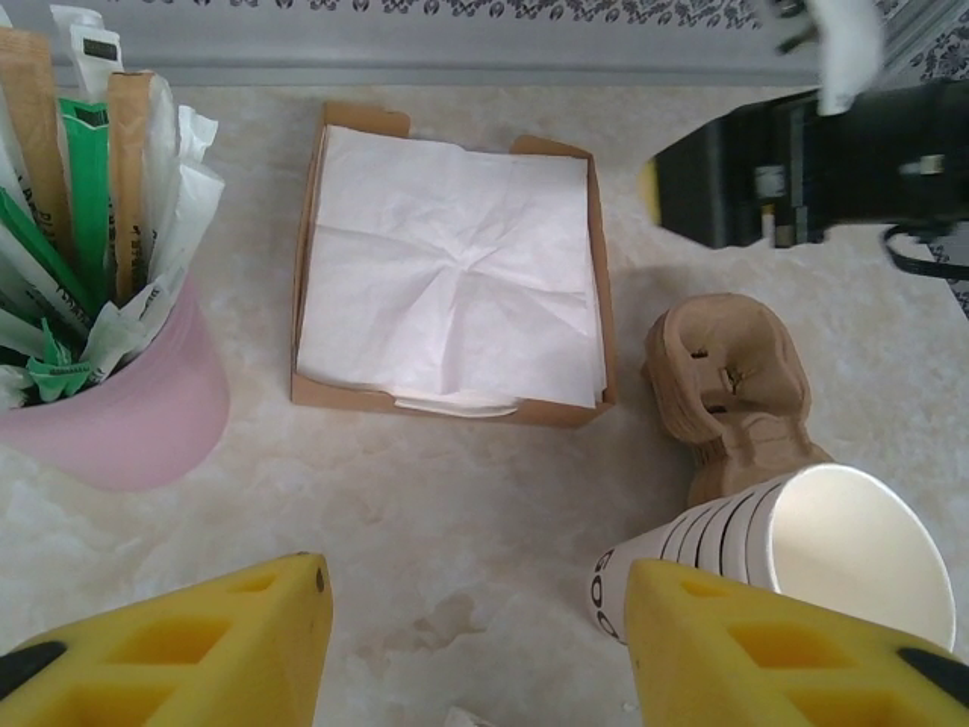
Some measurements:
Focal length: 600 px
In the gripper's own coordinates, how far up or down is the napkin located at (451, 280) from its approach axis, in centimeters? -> Down: 5.1 centimeters.
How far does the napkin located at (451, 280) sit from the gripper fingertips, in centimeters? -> 32.2 centimeters.
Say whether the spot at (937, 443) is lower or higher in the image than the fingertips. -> Higher.
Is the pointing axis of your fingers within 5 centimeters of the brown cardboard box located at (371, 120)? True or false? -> False.
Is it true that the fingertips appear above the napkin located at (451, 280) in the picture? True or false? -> False.
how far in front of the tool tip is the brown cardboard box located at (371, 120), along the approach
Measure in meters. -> 0.398 meters.
